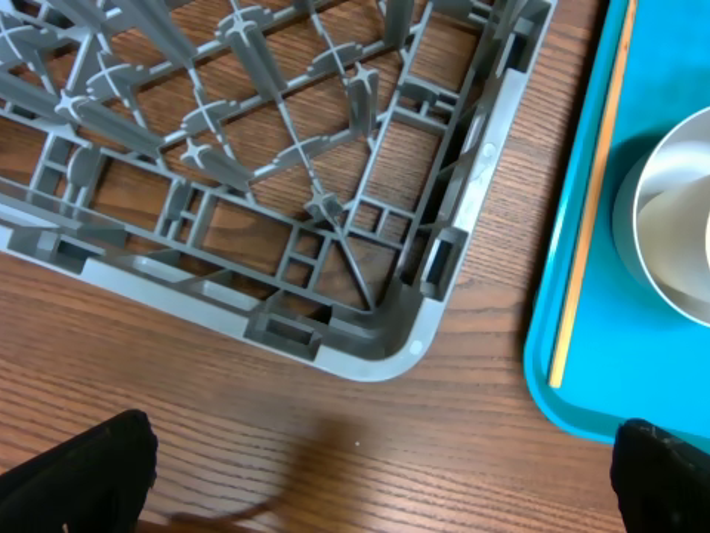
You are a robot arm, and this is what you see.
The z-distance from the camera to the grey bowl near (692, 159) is 0.273 m.
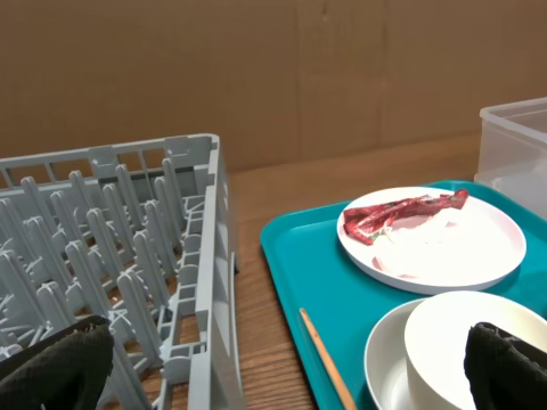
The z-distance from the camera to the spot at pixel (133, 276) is 0.255 m.
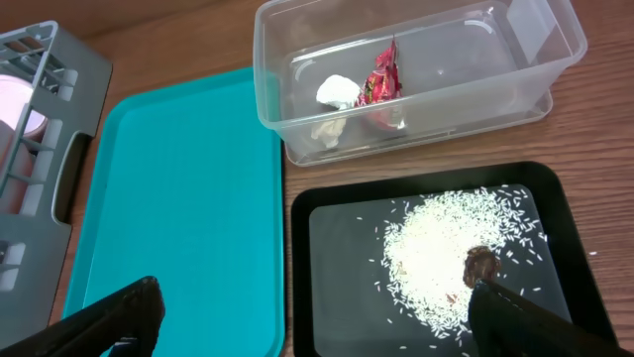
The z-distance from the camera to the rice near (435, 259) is 0.340 m.
